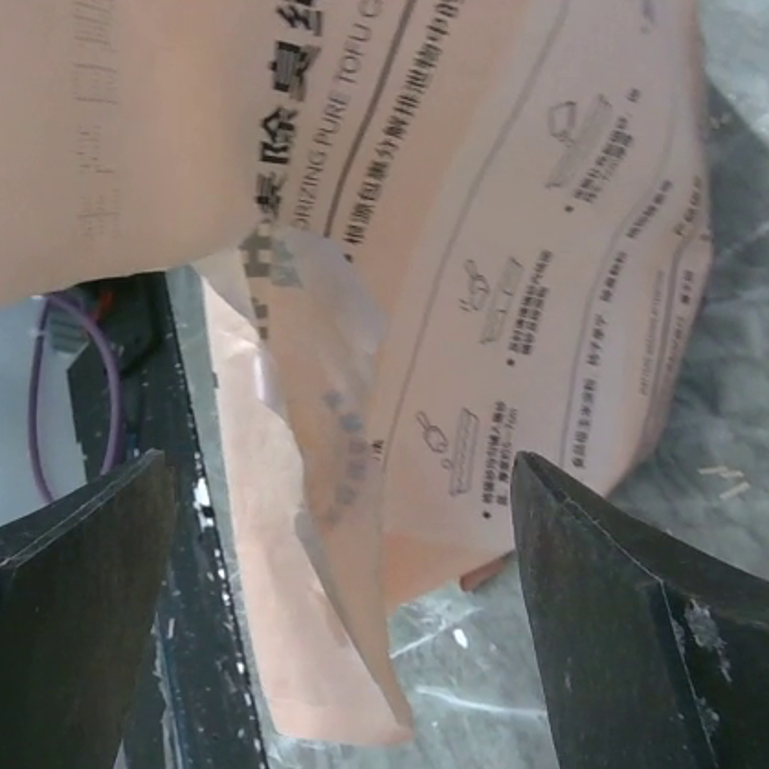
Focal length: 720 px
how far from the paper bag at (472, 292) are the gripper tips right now I'd put it at 6.7 centimeters.
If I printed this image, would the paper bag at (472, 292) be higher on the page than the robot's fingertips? Yes.
